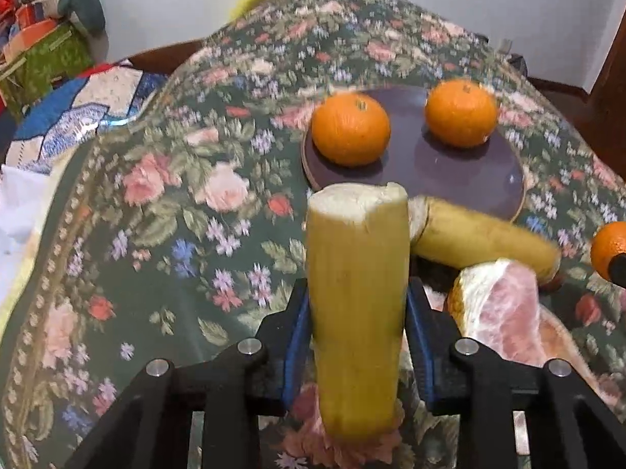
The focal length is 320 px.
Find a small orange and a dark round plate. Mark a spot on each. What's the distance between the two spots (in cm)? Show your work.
Small orange: pixel (349, 125), depth ≈ 22.8 cm
Dark round plate: pixel (482, 178), depth ≈ 26.4 cm
Gap across the image ≈ 12.2 cm
Depth gap = 26.4 − 22.8 = 3.6 cm
Distance = √(gap across the image² + depth gap²) = √(12.2² + 3.6²) = 12.7 cm
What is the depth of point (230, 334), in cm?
15.2
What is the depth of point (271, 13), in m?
0.521
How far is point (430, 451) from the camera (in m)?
0.121
